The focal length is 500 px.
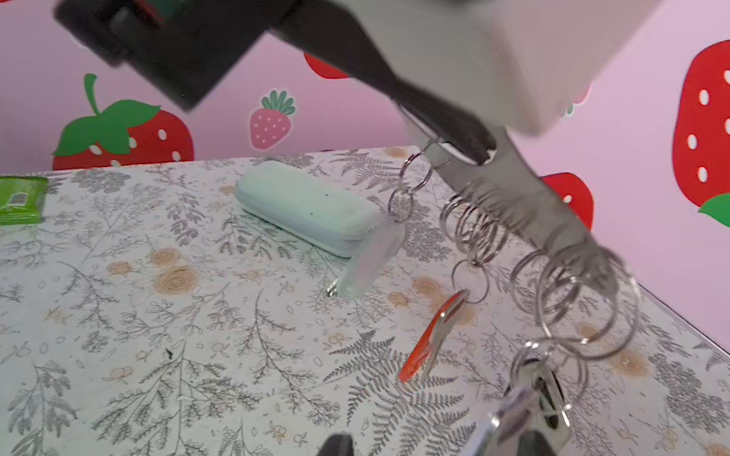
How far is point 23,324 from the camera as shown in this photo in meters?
0.45

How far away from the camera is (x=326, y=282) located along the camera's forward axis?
1.718 ft

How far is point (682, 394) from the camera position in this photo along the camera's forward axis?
1.420ft

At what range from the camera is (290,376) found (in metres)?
0.42

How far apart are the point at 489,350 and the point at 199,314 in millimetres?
261

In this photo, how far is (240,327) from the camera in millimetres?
463

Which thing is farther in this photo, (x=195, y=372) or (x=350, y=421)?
(x=195, y=372)

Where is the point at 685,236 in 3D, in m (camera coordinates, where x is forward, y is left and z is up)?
(0.539, -0.375, -0.010)

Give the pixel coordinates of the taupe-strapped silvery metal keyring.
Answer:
[533,207]

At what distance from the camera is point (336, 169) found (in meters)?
0.73

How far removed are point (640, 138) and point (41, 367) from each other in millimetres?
631

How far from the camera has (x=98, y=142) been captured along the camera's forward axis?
0.72m

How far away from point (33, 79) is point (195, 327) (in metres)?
0.41

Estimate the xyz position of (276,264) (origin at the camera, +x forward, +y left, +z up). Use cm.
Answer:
(53.8, 8.6, -3.3)

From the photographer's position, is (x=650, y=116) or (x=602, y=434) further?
(x=650, y=116)

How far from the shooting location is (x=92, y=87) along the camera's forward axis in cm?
68.3

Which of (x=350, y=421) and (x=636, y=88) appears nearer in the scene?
(x=350, y=421)

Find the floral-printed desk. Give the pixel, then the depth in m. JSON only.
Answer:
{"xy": [39, 362], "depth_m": 0.418}

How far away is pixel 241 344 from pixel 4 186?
1.106 ft
